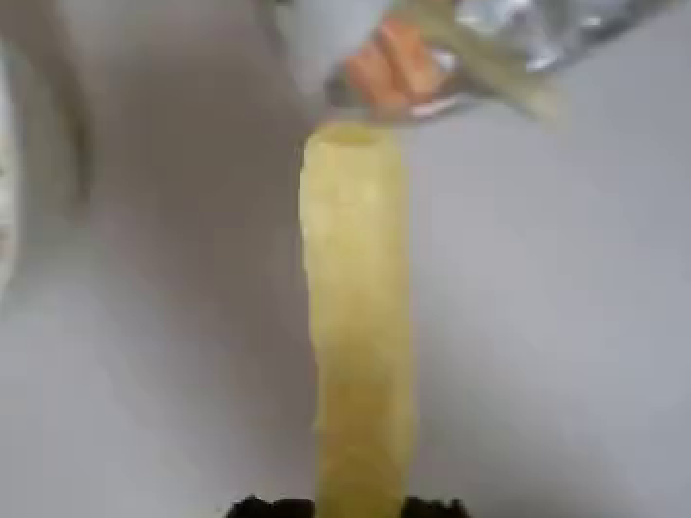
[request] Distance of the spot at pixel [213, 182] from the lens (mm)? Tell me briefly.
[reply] The depth of the spot at pixel [213, 182] is 232 millimeters.
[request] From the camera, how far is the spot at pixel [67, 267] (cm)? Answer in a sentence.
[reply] The distance between the lens and the spot at pixel [67, 267] is 24.6 centimeters.
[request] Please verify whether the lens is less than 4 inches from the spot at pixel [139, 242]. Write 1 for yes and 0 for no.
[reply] 0
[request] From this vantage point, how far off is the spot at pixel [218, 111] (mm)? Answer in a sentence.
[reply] In camera coordinates, the spot at pixel [218, 111] has a depth of 231 millimeters.
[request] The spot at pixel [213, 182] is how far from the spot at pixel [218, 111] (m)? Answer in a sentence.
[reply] Measured in 3D, the distance from the spot at pixel [218, 111] to the spot at pixel [213, 182] is 0.015 meters.
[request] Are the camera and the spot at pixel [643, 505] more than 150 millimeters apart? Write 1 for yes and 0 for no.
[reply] 1
